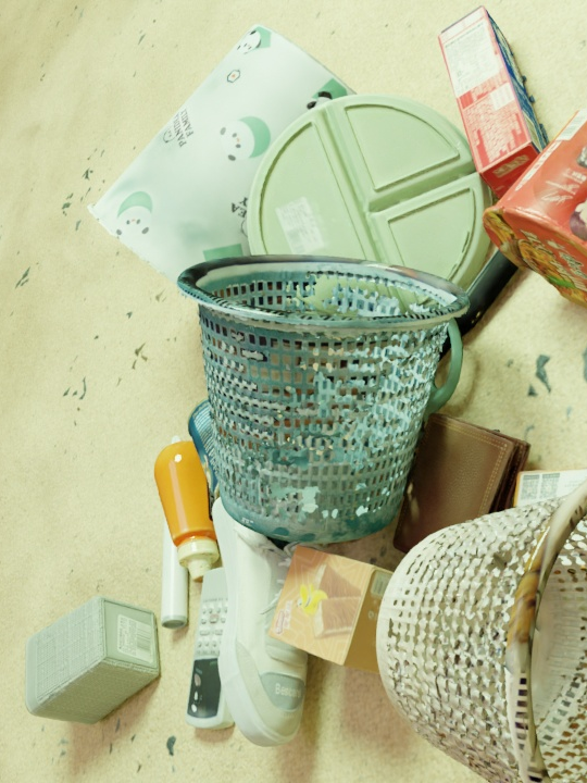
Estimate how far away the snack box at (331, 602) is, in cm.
79.4
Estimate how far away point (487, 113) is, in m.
0.894
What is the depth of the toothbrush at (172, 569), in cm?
106.8
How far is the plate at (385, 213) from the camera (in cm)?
90.8
